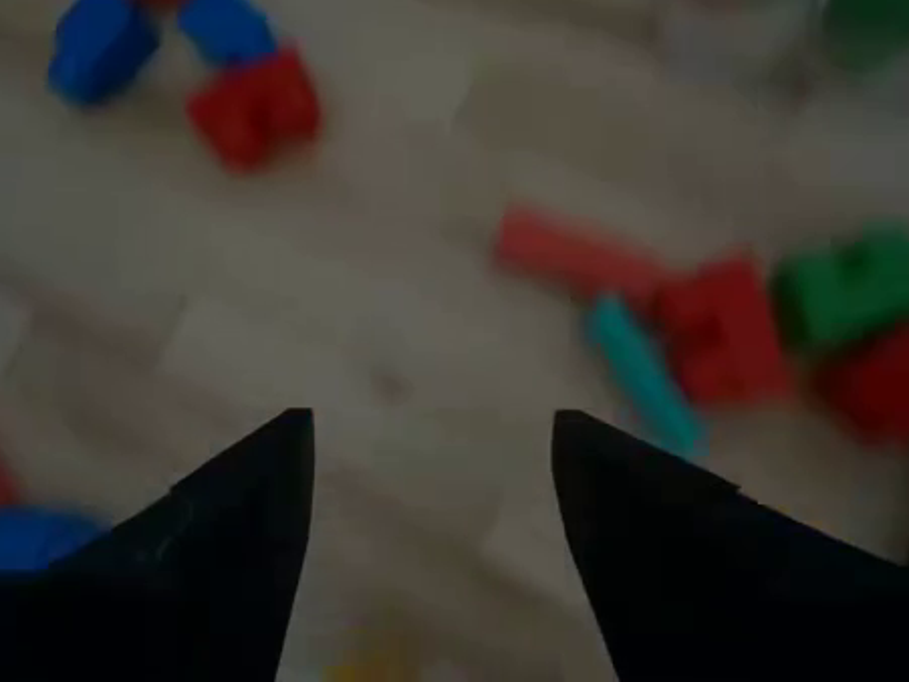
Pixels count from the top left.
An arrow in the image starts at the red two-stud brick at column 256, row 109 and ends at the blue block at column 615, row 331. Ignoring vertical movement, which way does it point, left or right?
Right
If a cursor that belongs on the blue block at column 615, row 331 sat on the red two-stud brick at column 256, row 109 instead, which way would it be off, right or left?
Left
